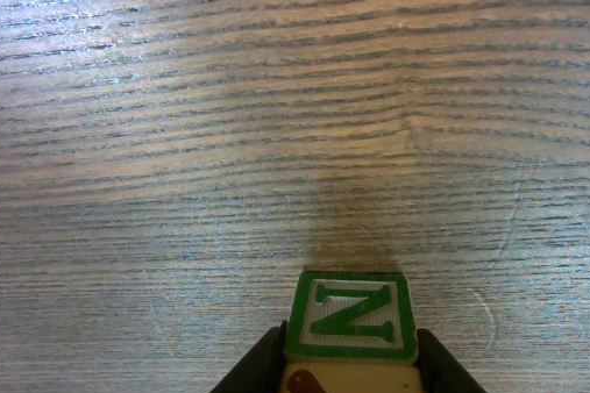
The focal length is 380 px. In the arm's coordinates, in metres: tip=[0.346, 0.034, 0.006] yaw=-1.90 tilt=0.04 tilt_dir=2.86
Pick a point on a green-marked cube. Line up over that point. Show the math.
Green-marked cube: pixel (350, 326)
Spot straight below the gripper: (350, 300)
Offset right in the image ≈ 0.000 m
Offset up in the image ≈ 0.012 m, after correcting for the viewing angle (in raw pixels, the point is below the landing spot)
Image right, in the arm's axes = (cos(yaw), sin(yaw)) = (cos(-1.90), sin(-1.90)) = (-0.323, -0.946)
Image up, in the arm's axes = (-sin(yaw), cos(yaw)) = (0.946, -0.323)
Move = offset right × image right + offset up × image up = 0.000 × (-0.323, -0.946) + 0.012 × (0.946, -0.323) = (0.011, -0.004) m
New position = tip + move = (0.346, 0.034) + (0.011, -0.004) = (0.357, 0.030) m
Length of the move = √(0.011² + (-0.004)²) = 0.012 m
Lined up before the move (within 0.02 m)? 0.012 < 0.02, so yes
